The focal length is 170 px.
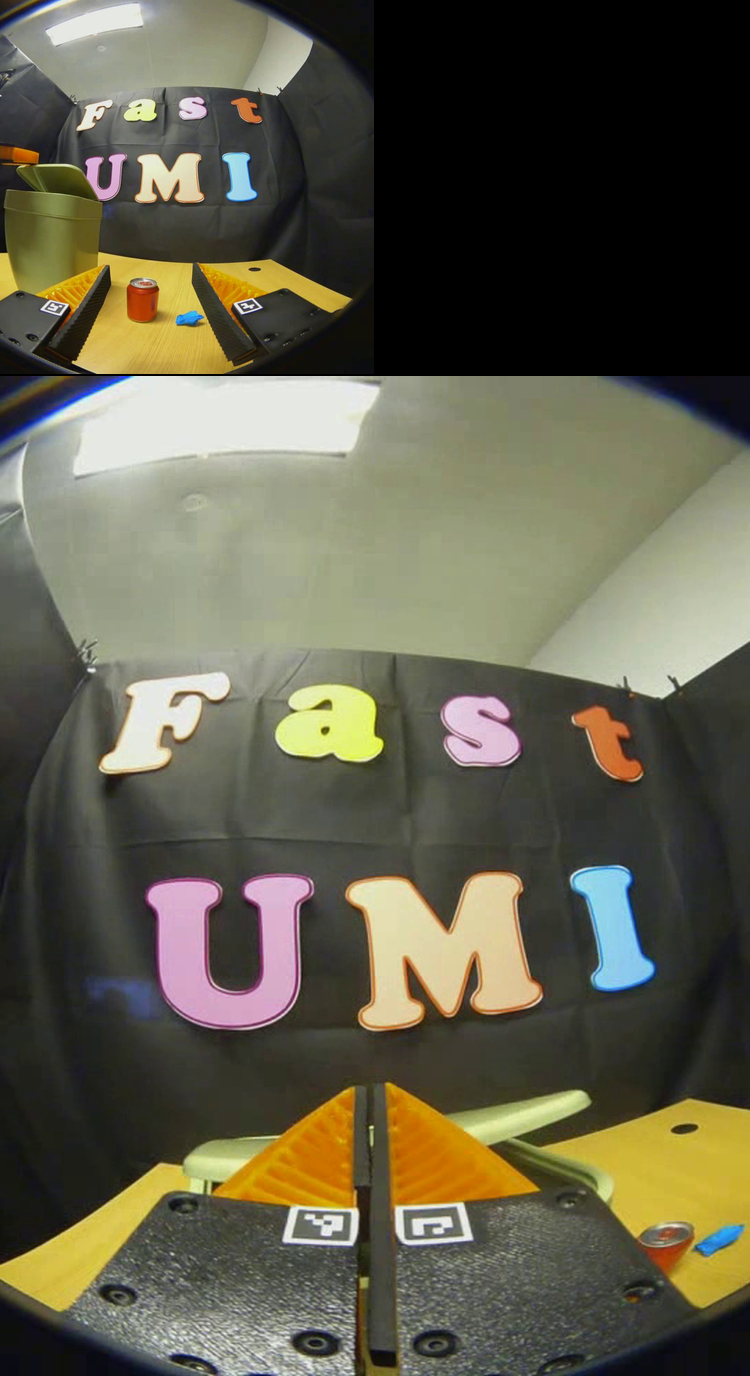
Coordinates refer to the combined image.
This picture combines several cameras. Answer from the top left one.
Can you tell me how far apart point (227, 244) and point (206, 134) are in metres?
0.744

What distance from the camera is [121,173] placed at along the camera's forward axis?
94.7 cm

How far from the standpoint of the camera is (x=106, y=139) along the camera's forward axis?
40.37 inches

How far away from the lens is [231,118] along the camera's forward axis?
3.410 feet

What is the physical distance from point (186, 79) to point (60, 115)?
1.408m

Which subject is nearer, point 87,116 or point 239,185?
point 239,185

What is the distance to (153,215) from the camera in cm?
86.8

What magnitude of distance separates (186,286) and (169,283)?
67 millimetres

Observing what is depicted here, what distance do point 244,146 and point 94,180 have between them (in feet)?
3.209

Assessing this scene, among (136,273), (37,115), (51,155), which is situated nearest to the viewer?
(136,273)

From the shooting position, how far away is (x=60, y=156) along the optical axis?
1.013 m

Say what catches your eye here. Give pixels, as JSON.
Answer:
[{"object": "pop can", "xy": [142, 300]}]

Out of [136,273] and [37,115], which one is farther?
[37,115]

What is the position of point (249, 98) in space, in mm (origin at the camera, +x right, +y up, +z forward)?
(563, 825, 1117)

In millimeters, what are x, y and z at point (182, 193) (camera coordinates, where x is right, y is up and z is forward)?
(-20, -42, 883)

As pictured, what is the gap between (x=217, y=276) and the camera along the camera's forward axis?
119mm

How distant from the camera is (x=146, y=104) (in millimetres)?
1131

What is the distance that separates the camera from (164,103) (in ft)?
3.712
